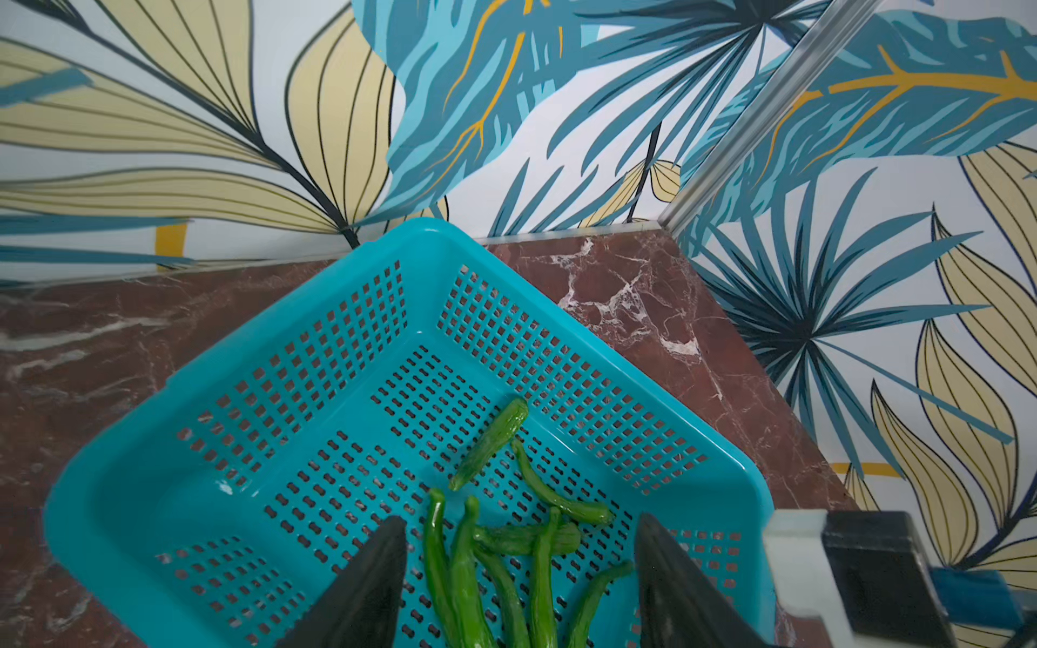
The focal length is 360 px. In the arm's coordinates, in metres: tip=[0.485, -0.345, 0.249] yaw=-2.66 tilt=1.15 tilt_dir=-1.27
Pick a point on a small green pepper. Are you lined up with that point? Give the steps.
Small green pepper: pixel (437, 572)
Spot straight below the gripper: (405, 581)
Error right in the image ≈ 0.020 m
Error up in the image ≈ 0.004 m
Image right, in the arm's axes = (cos(yaw), sin(yaw)) = (cos(-2.66), sin(-2.66)) = (-0.886, -0.463)
Image up, in the arm's axes = (-sin(yaw), cos(yaw)) = (0.463, -0.886)
Move = error right × image right + error up × image up = 0.020 × (-0.886, -0.463) + 0.004 × (0.463, -0.886) = (-0.016, -0.013) m
New position = tip + move = (0.485, -0.345) + (-0.016, -0.013) = (0.469, -0.358) m
Distance to move = √((-0.016)² + (-0.013)²) = 0.021 m
Lined up (within 0.02 m)? 0.021 ≥ 0.02, so no
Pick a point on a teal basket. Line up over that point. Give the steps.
Teal basket: pixel (214, 509)
Spot straight below the gripper: (405, 581)
Error right in the image ≈ -0.124 m
Error up in the image ≈ 0.031 m
Image right, in the arm's axes = (cos(yaw), sin(yaw)) = (cos(-2.66), sin(-2.66)) = (-0.886, -0.463)
Image up, in the arm's axes = (-sin(yaw), cos(yaw)) = (0.463, -0.886)
Move = error right × image right + error up × image up = -0.124 × (-0.886, -0.463) + 0.031 × (0.463, -0.886) = (0.124, 0.030) m
New position = tip + move = (0.485, -0.345) + (0.124, 0.030) = (0.609, -0.315) m
Distance to move = √(0.124² + 0.030²) = 0.128 m
Lined up to begin with (within 0.02 m)? 0.128 ≥ 0.02, so no
